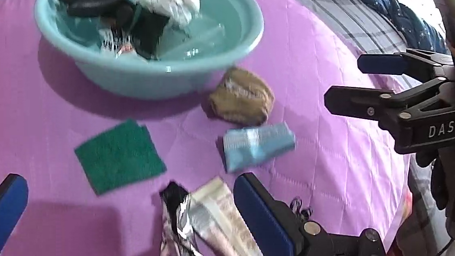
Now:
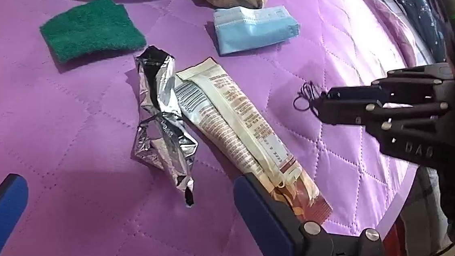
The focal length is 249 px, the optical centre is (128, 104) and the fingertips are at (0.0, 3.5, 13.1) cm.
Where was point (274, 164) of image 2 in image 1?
out of view
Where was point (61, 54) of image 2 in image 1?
[99, 189]
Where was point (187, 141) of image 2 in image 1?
out of view
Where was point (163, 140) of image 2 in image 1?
out of view
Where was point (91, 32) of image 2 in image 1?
[122, 165]
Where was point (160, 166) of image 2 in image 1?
out of view
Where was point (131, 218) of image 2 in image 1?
out of view
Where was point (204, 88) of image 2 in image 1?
[211, 211]
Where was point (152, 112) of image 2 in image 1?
[172, 237]
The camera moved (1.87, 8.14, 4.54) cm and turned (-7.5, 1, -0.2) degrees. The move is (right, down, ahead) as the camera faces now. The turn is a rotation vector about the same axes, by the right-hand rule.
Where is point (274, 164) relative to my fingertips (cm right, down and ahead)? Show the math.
Match in image 1: out of view, so can't triangulate
Estimated depth ≈ 13.6 cm
Right of the camera ≈ 9.4 cm
Down from the camera ≈ 3.8 cm
From the fingertips = (right, down, depth) − fingertips = (9.4, 3.8, 13.6) − (0.0, 3.5, 13.1) = (9.4, 0.3, 0.5) cm
Would closing now pinch that exact spot? no
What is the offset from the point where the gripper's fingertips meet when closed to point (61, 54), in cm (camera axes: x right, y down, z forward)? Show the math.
Match in image 1: (99, 189)
Lens distortion: small
With the camera's turn undone = (99, 189) rotated by (7.5, -1, 0.2) degrees = (95, 154)
Shift in y = 154 − 54 = 100 px
Pixels from centre = 154 − 104 = 50 px
Depth = (focal length × move down − pixels from centre × move ahead) ÷ shift = (249 × 8.14 − 50 × 4.54) ÷ 100 = (2026.86 − 227) ÷ 100 = 1799.86 ÷ 100 = 18.0 cm
Right of the camera ≈ -5.0 cm
Down from the camera ≈ -3.8 cm
From the fingertips = (right, down, depth) − fingertips = (-5.0, -3.8, 18.0) − (0.0, 3.5, 13.1) = (-5.0, -7.3, 4.9) cm
Would closing now pinch that exact spot? no
